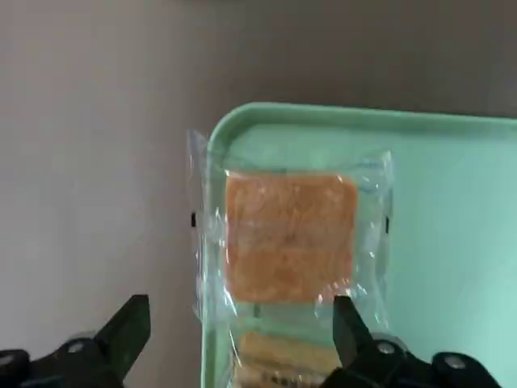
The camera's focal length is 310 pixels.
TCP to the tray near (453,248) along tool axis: 0.07 m.
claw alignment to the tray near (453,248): Right: 0.14 m, up: 0.01 m.
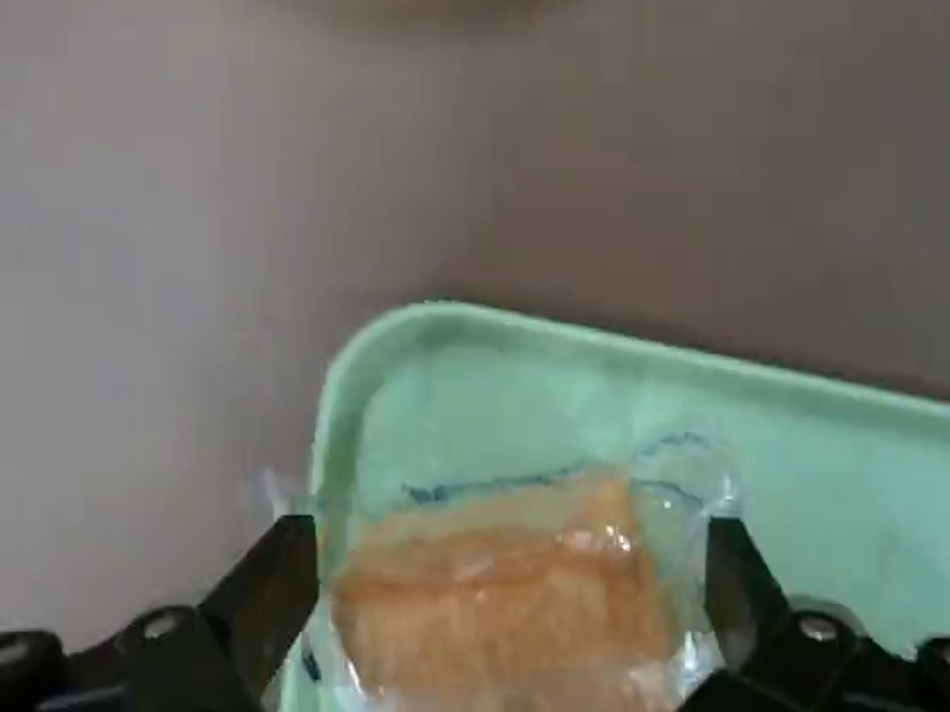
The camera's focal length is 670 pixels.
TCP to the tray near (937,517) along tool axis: 0.03 m.
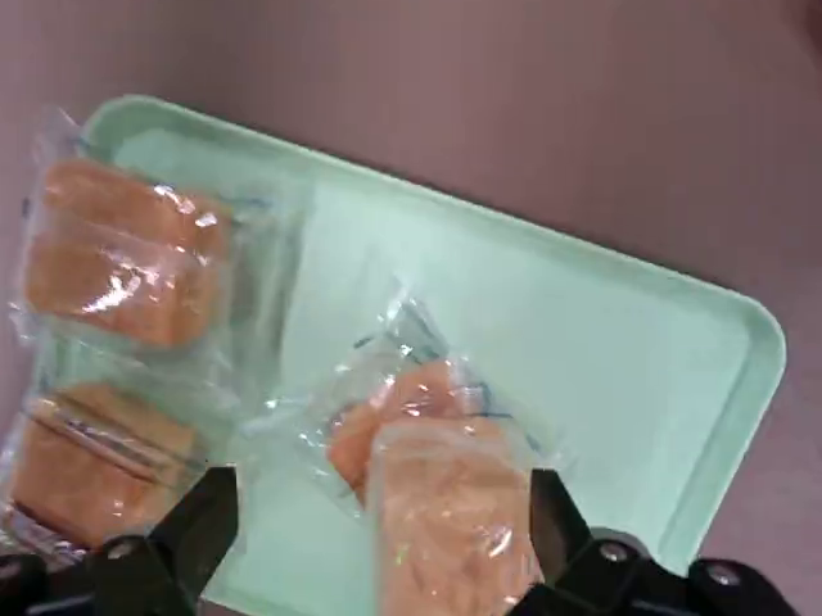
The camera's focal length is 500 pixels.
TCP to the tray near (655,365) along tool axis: 0.11 m.
